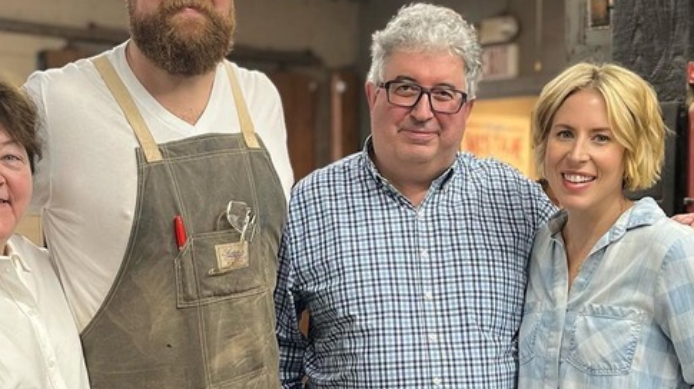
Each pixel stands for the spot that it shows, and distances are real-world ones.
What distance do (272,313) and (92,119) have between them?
550mm

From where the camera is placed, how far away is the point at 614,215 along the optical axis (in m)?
1.75

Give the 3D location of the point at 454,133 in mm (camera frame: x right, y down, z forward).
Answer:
(225, -128, 1863)

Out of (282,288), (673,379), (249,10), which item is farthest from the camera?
(249,10)

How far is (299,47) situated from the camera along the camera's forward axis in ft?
28.0

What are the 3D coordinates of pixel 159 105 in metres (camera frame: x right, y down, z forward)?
(-0.38, -0.18, 1.75)

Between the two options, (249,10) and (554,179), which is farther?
(249,10)

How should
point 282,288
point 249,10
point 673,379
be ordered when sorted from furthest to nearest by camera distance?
point 249,10
point 282,288
point 673,379

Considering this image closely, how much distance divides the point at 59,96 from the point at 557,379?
44.0 inches

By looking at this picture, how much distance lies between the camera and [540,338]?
5.90 feet

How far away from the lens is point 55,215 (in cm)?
170

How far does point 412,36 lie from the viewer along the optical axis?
6.03 feet

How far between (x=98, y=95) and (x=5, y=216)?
1.16 ft

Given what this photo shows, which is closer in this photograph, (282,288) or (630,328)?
(630,328)

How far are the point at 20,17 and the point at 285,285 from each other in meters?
5.17

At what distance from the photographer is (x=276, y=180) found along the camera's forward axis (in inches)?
75.3

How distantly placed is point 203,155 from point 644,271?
0.87 metres

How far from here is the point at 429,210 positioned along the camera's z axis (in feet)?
6.25

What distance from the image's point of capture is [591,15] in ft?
8.94

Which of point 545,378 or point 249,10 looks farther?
point 249,10

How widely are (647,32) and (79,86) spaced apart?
1.60m

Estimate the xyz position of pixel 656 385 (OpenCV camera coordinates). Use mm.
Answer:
(561, 347, 1627)

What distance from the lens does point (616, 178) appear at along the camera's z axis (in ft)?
5.61
